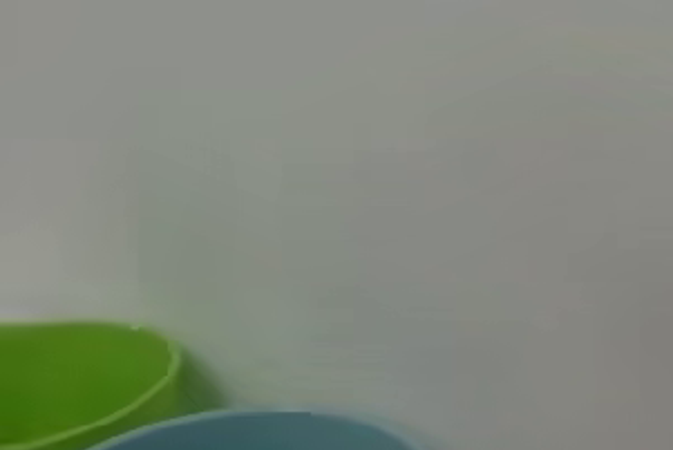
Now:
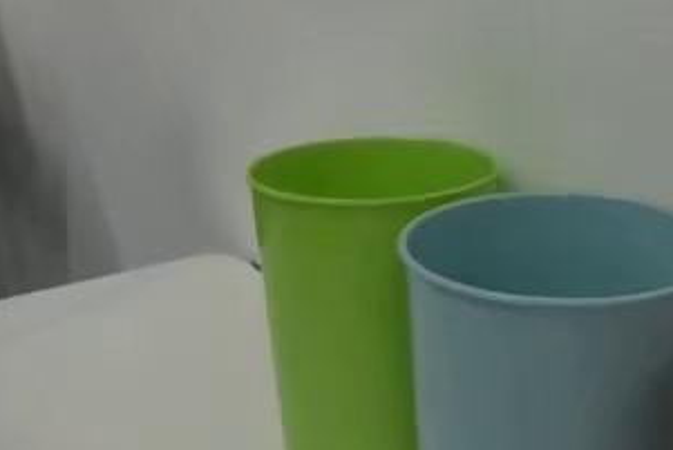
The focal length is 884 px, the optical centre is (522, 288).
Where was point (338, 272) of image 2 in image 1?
out of view
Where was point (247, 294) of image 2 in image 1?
out of view
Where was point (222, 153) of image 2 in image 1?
out of view
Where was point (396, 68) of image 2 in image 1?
[60, 234]
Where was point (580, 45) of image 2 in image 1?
[260, 222]
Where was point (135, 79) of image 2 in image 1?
out of view
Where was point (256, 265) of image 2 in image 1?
out of view
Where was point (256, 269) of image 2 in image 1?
out of view
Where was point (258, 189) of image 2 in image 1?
out of view
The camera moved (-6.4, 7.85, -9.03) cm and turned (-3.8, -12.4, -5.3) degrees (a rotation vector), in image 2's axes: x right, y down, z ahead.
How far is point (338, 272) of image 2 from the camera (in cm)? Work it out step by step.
Match in image 1: out of view, so can't triangulate
Estimated depth: about 52.2 cm
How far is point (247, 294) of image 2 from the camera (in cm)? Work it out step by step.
Match in image 1: out of view, so can't triangulate
Estimated depth: about 93.5 cm
